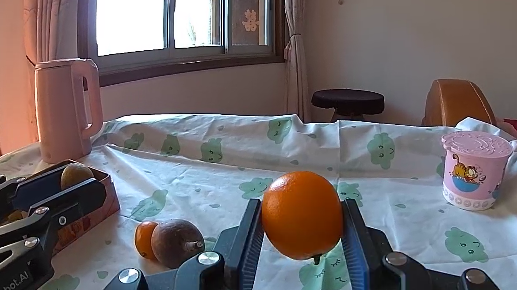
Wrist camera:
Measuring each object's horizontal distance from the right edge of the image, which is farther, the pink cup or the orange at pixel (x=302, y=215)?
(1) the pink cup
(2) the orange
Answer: 2
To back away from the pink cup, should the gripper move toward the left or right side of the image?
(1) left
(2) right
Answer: 1
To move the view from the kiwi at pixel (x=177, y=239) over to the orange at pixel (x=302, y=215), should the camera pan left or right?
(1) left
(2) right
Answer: 2
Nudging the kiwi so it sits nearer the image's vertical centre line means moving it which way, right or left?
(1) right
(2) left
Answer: 1
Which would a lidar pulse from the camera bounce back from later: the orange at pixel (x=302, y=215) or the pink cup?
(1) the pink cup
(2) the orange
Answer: 1
